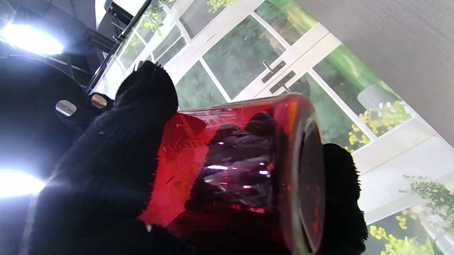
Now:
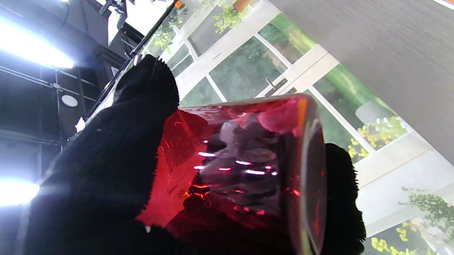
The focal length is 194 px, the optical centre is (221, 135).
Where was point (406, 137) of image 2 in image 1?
[410, 122]
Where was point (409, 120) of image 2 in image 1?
[414, 106]
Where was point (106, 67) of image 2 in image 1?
[97, 52]
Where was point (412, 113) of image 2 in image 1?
[419, 97]
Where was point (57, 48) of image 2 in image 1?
[44, 33]
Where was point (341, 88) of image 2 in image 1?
[343, 71]
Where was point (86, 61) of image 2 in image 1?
[76, 46]
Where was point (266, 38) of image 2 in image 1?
[263, 17]
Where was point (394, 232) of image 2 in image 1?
[394, 220]
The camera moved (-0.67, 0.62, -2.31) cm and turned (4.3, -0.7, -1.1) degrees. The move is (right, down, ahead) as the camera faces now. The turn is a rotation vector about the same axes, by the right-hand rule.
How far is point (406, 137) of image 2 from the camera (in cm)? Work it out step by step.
Same point in image 1: (410, 122)
Lens distortion: small
Corrected for the turn = (410, 122) rotated by (-4.3, 0.7, 1.1) degrees = (414, 140)
Parallax in x = 414 − 406 = 8 px, too small to triangulate
Estimated depth ≈ 38.7 cm
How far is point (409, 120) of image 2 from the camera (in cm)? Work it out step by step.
Same point in image 1: (414, 106)
Lens distortion: small
Corrected for the turn = (414, 106) rotated by (-4.3, 0.7, 1.1) degrees = (418, 124)
Parallax in x = 418 − 409 = 9 px, too small to triangulate
Estimated depth ≈ 36.9 cm
